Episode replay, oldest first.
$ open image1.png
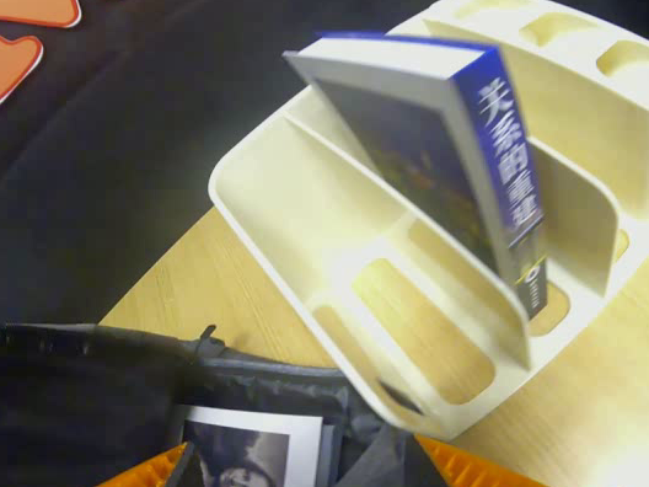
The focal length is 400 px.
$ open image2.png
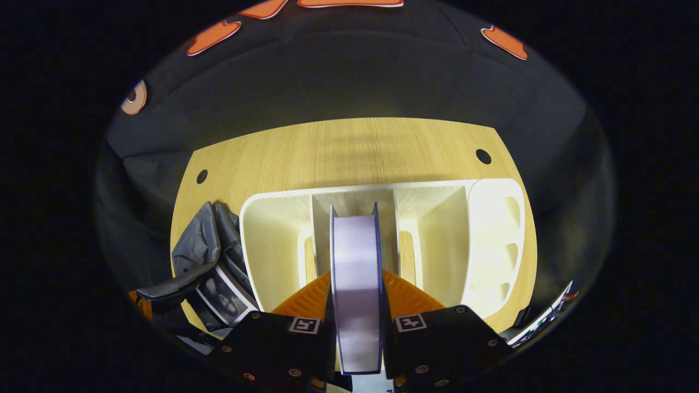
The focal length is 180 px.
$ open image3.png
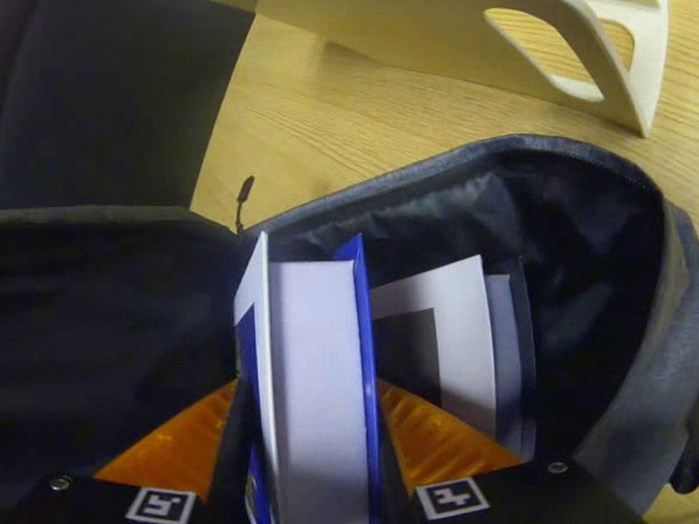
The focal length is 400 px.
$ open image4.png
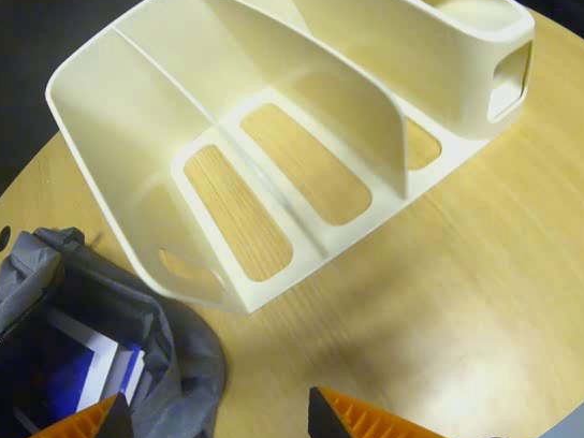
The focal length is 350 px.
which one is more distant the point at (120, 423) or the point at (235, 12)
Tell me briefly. The point at (235, 12).
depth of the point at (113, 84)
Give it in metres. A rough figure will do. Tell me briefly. Roughly 0.26 metres from the viewpoint.
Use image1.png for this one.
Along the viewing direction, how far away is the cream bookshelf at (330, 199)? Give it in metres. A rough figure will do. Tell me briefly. Close to 0.36 metres.
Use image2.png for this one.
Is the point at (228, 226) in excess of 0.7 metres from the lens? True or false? False.
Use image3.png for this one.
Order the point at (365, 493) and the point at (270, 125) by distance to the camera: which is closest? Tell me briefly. That's the point at (365, 493).
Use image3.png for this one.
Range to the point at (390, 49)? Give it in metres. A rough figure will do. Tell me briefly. Depth: 0.21 metres.
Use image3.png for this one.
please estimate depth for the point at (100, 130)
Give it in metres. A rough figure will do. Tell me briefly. It's about 0.41 metres away.
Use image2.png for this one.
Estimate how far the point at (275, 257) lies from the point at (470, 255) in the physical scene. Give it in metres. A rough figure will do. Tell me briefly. Around 0.26 metres.
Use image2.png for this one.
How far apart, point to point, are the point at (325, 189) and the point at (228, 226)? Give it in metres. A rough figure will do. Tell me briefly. Close to 0.30 metres.
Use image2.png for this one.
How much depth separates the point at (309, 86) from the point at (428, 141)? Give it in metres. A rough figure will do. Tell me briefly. Just about 0.09 metres.
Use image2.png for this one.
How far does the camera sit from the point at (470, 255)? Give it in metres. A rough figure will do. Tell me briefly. Roughly 0.14 metres.
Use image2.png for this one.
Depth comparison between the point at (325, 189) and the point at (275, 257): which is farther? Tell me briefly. My answer is the point at (275, 257).
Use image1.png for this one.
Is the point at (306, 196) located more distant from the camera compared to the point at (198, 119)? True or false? False.
